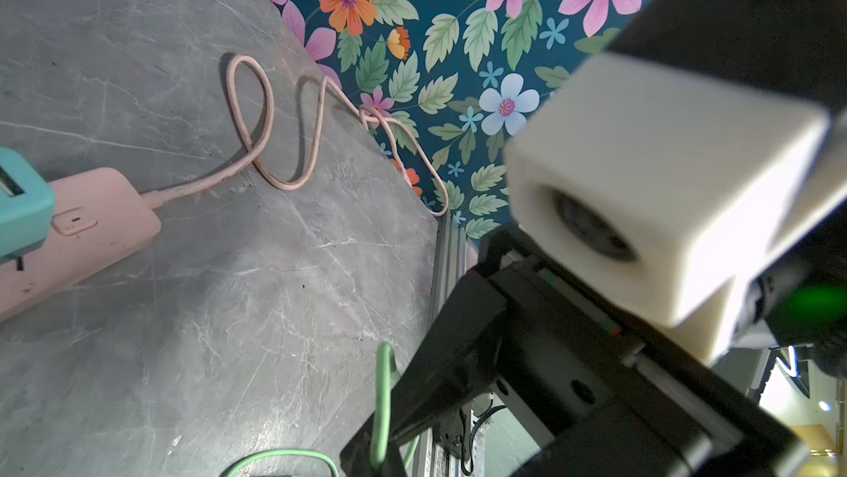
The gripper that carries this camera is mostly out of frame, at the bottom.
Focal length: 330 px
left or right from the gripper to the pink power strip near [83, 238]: left
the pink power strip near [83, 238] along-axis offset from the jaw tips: 0.099m
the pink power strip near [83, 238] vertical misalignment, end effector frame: up: 0.027m
